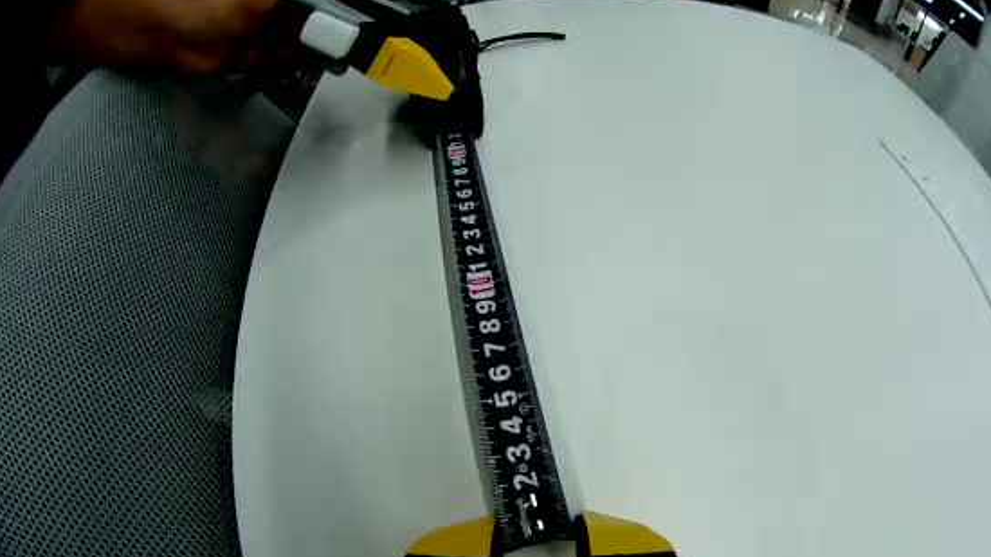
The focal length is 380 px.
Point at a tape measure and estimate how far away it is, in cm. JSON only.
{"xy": [519, 467], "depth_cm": 12.2}
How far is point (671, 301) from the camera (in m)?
0.167
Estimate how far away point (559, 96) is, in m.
0.248
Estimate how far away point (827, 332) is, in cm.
15.9
